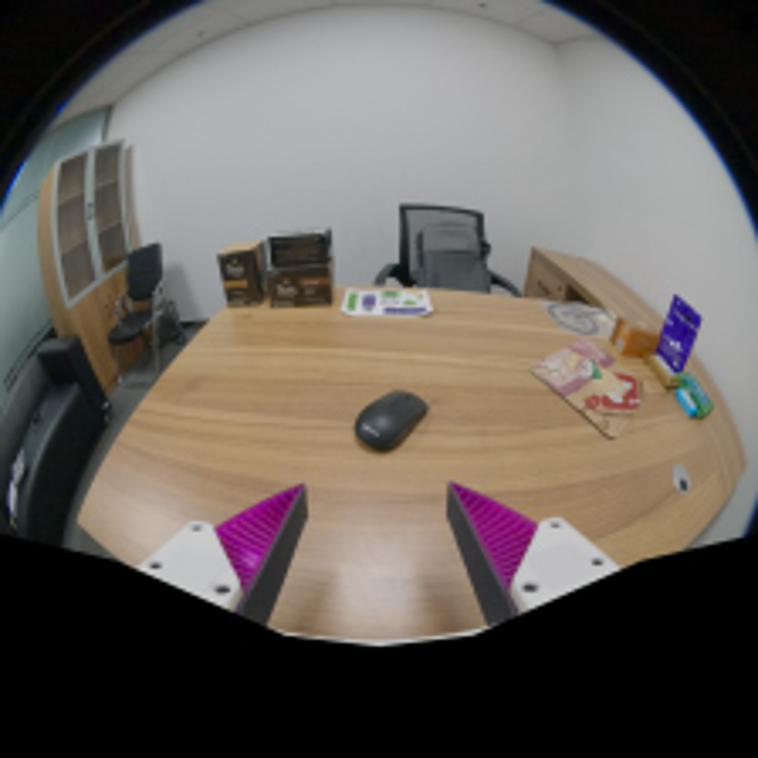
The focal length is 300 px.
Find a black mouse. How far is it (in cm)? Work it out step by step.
Pixel: (384, 424)
Endpoints: (375, 404), (406, 435)
Size in pixels = √((406 − 375)² + (435 − 404)²) = 44 px
True size ≈ 5.4 cm
Distance = focal length × true size ÷ size in pixels = 300 × 5.4 ÷ 44 = 36.8 cm
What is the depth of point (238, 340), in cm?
54.5
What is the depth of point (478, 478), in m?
0.317
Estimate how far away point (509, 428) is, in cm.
37.5
